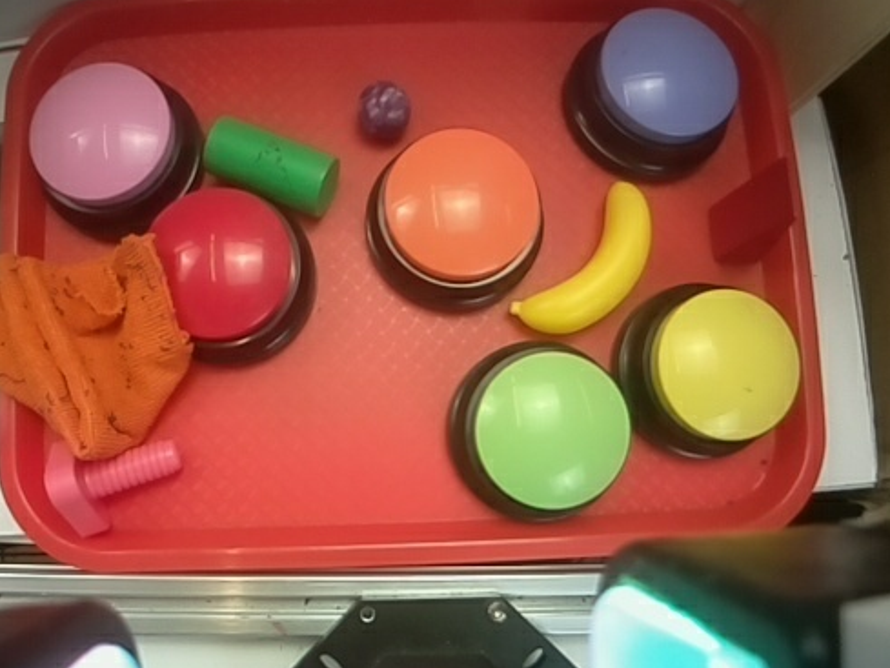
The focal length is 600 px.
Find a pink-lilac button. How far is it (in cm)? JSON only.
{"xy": [101, 135], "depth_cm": 27.6}
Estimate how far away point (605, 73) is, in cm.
28.4
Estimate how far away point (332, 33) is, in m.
0.315
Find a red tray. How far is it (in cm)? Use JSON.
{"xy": [408, 525], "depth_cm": 29.6}
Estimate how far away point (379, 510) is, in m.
0.297
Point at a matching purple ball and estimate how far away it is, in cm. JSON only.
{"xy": [384, 108], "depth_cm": 28.7}
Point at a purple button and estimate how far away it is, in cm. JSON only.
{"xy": [668, 73], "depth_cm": 28.0}
